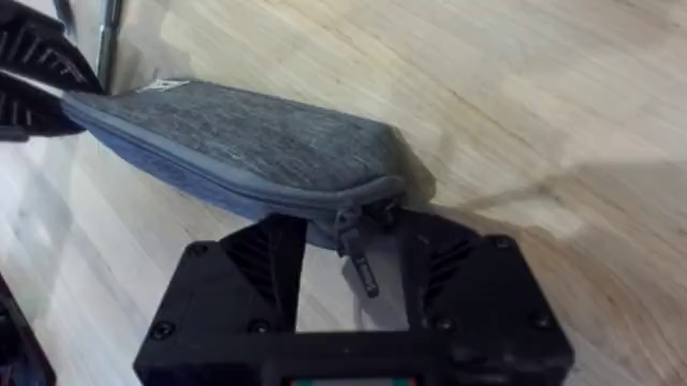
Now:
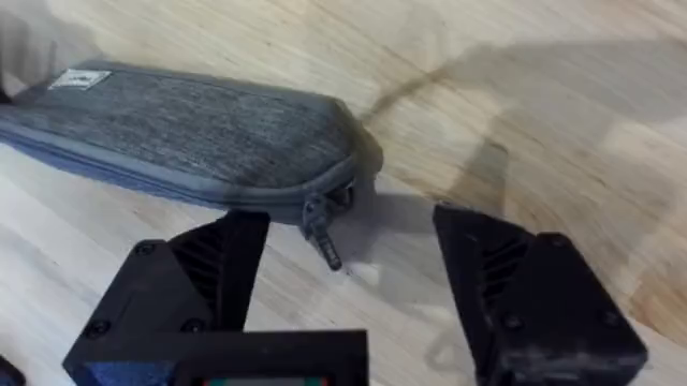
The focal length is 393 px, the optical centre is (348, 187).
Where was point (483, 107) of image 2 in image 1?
[554, 160]
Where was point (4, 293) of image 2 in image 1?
[62, 288]
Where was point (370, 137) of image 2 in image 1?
[424, 180]
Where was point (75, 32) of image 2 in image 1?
[175, 60]
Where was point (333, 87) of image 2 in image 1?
[392, 125]
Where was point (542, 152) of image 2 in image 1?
[624, 219]
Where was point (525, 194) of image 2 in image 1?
[599, 266]
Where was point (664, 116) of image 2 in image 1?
out of view
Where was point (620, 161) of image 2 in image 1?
out of view
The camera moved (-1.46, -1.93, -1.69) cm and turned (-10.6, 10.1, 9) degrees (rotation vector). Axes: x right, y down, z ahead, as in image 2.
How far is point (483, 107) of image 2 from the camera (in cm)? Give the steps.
Same point in image 1: (554, 160)
Lens distortion: small
With the camera's turn undone = (554, 160) rotated by (10.6, -10.1, -9) degrees = (466, 64)
Shift in y = 64 - 107 = -43 px
Pixels from centre = 64 - 187 = -123 px
Depth = (focal length · move down - pixels from centre · move ahead) / shift = (393 · (-1.93) - (-123) · (-1.69)) / (-43) = (-758.49 - 207.87) / (-43) = -966.36 / (-43) = 22.5 cm
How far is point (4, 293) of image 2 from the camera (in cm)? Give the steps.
Same point in image 1: (62, 288)
Lens distortion: small
With the camera's turn undone = (62, 288) rotated by (10.6, -10.1, -9) degrees = (-27, 276)
Shift in x = -27 - 4 = -31 px
Pixels from centre = -27 - 348 = -375 px
Depth = (focal length · move right - pixels from centre · move ahead) / shift = (393 · (-1.46) - (-375) · (-1.69)) / (-31) = (-573.78 - 633.75) / (-31) = -1207.53 / (-31) = 39.0 cm
